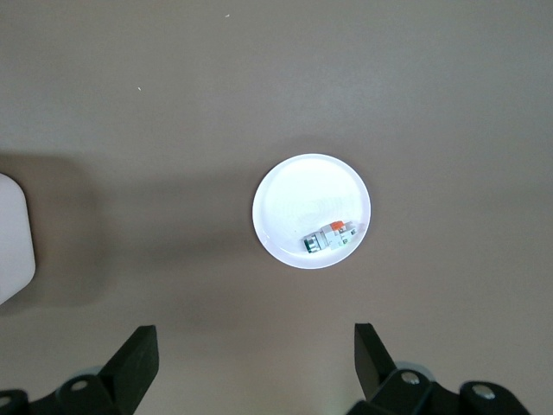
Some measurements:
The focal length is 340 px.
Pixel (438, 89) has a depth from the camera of 20 inches.
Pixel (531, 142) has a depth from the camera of 20 inches.
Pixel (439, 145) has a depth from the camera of 20 inches.
